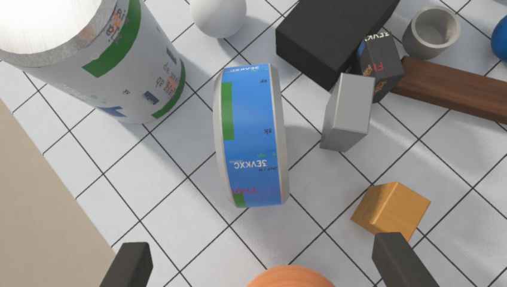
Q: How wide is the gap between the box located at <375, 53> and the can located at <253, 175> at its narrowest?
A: 0.056 m
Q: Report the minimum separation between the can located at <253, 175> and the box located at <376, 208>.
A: 0.045 m
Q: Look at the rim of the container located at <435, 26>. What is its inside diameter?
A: 0.028 m
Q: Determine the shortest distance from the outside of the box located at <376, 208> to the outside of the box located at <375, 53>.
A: 0.059 m
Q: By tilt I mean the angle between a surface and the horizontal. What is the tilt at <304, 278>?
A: 64 degrees
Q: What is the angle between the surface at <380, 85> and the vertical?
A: 0 degrees
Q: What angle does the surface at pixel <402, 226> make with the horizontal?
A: 0 degrees
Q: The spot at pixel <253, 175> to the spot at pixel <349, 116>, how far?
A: 0.062 m
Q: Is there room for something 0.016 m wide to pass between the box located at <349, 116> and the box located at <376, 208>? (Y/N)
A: Y
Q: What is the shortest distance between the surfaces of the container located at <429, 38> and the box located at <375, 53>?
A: 0.030 m
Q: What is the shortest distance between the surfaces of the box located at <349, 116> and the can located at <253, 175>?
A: 0.027 m
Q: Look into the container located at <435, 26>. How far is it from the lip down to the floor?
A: 0.018 m
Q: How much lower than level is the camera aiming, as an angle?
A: 78 degrees
